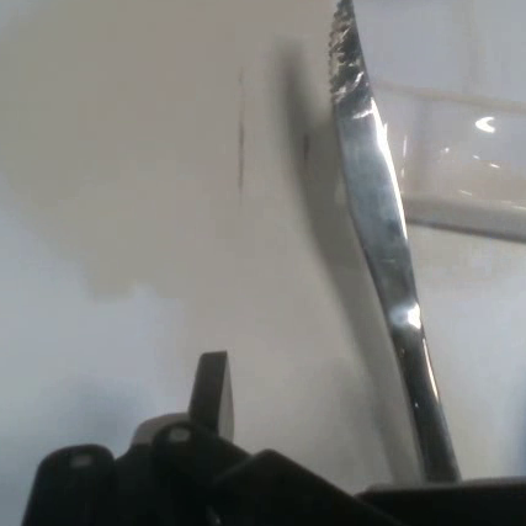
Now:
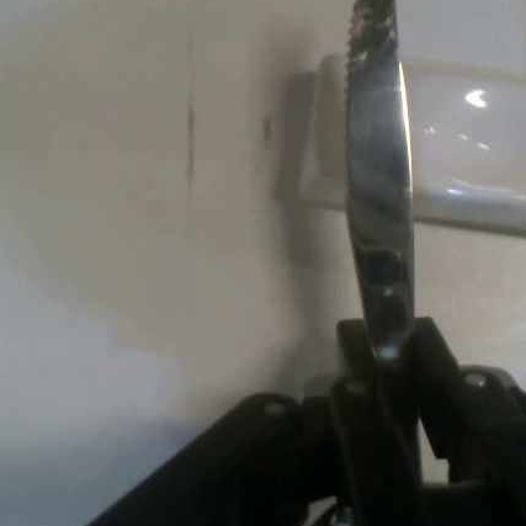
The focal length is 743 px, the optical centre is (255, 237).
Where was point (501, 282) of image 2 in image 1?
[505, 281]
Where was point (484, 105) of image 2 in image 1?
[492, 130]
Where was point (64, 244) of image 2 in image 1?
[133, 242]
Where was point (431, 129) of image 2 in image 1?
[447, 150]
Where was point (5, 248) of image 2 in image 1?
[83, 244]
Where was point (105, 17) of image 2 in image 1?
[168, 50]
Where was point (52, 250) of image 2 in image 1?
[123, 247]
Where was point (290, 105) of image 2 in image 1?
[325, 127]
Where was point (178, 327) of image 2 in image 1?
[229, 314]
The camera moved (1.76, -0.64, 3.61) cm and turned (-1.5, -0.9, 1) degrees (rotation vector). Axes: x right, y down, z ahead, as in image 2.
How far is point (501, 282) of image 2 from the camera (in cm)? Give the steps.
Match in image 1: (505, 281)
Lens distortion: small
With the camera's turn undone = (505, 281) rotated by (1.5, 0.9, -1) degrees = (518, 257)
Parallax in y = 257 − 282 = -25 px
Pixels from centre = 257 − 237 = 20 px
Depth = (focal length × move down − pixels from centre × move ahead) / parallax = (743 × (-0.64) − 20 × 3.61) / (-25) = (-475.52 − 72.2) / (-25) = -547.72 / (-25) = 21.9 cm
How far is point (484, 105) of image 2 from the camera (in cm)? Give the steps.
Match in image 1: (492, 130)
Lens distortion: small
With the camera's turn undone = (492, 130) rotated by (1.5, 0.9, -1) degrees = (504, 105)
Parallax in x = 504 − 484 = 20 px
Pixels from centre = 504 − 255 = 249 px
Depth = (focal length × move right − pixels from centre × move ahead) / parallax = (743 × 1.76 − 249 × 3.61) / 20 = (1307.68 − 898.89) / 20 = 408.79 / 20 = 20.4 cm
